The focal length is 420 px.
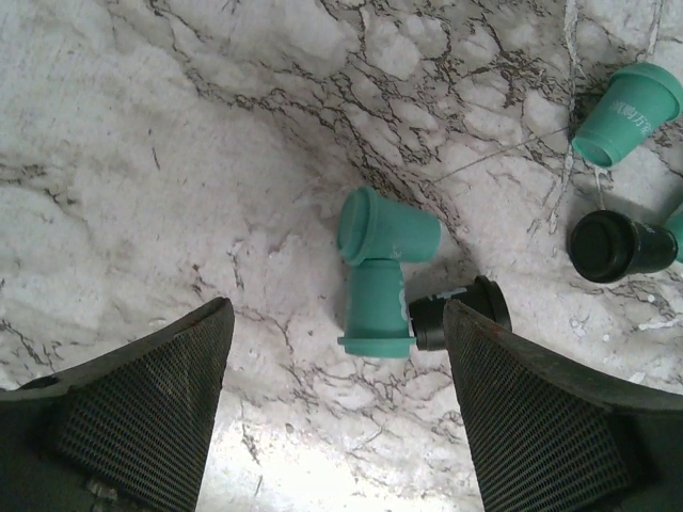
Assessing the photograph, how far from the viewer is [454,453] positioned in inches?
8.70

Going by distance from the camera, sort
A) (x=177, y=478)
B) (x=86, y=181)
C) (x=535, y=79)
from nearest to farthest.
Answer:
(x=177, y=478)
(x=86, y=181)
(x=535, y=79)

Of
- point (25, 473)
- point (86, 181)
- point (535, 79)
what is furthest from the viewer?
point (535, 79)

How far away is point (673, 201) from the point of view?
229 mm

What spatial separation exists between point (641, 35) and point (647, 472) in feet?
0.84

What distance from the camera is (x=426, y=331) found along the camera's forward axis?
192mm

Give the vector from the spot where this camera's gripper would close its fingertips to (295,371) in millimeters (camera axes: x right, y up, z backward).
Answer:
(-17, -39, -60)

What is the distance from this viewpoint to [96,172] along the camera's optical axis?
0.642ft

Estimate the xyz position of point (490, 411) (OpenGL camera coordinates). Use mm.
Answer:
(37, -38, -102)

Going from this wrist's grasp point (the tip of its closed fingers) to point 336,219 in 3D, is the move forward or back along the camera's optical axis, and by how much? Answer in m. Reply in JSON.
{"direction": "forward", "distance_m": 0.059}

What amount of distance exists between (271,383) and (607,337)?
0.18 m

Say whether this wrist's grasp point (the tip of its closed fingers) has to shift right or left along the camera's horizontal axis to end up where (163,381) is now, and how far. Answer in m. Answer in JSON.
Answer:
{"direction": "left", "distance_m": 0.034}

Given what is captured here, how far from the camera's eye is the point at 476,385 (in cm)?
11.2

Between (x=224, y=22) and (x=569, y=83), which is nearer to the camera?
(x=224, y=22)

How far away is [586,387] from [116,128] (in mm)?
211

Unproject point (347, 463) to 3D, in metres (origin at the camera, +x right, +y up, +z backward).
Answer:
(0.003, -0.106, -0.215)

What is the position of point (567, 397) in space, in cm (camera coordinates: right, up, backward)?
(3.7, -2.3, -6.8)

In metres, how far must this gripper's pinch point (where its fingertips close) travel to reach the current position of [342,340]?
0.04

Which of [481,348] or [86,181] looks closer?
[481,348]

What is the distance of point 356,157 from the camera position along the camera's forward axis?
20.9 centimetres

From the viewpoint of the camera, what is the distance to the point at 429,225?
0.625 ft

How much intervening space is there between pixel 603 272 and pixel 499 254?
0.157ft

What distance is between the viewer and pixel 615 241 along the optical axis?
0.631 feet

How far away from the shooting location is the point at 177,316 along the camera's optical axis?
202 millimetres

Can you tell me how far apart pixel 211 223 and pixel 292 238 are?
0.130 ft

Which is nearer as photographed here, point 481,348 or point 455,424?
point 481,348

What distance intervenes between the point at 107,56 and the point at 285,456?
212 millimetres
